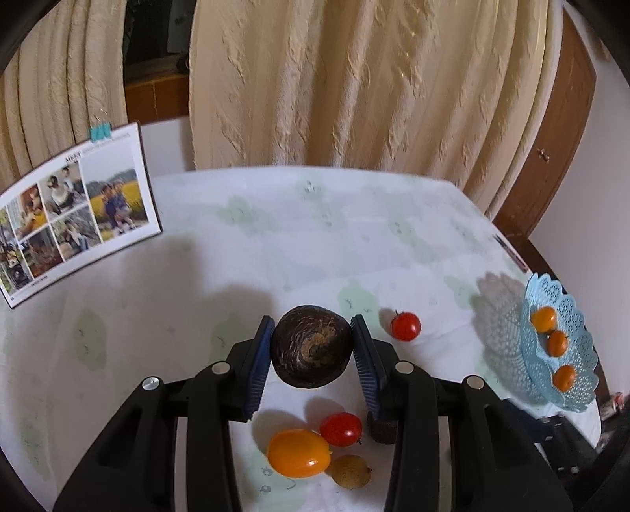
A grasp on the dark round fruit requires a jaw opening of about four centimetres.
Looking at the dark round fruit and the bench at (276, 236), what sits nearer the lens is the dark round fruit.
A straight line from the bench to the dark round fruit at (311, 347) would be nineteen centimetres long.
